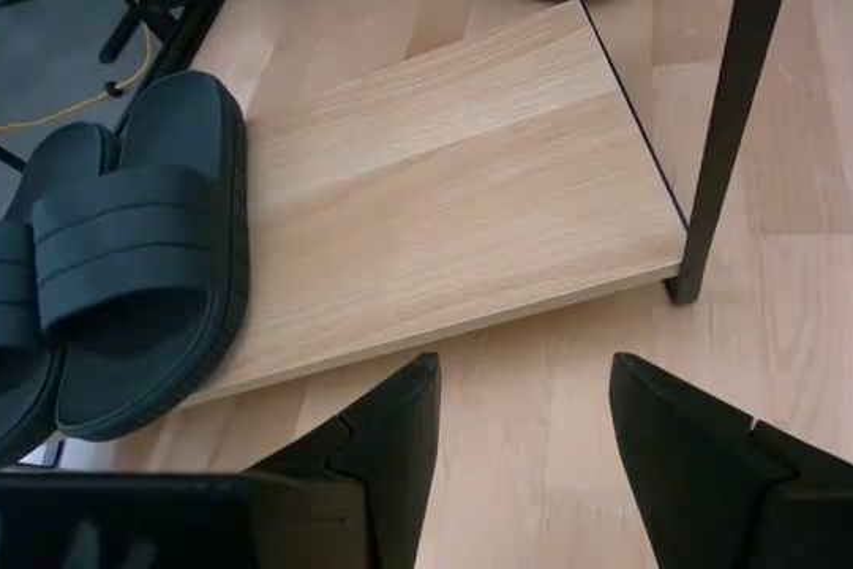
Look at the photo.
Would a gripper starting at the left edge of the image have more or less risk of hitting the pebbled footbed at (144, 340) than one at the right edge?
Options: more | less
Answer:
more
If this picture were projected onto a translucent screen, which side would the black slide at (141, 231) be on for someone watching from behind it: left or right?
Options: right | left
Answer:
right
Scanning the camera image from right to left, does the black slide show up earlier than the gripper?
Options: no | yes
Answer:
no
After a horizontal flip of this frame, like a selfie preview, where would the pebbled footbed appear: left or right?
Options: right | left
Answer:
right
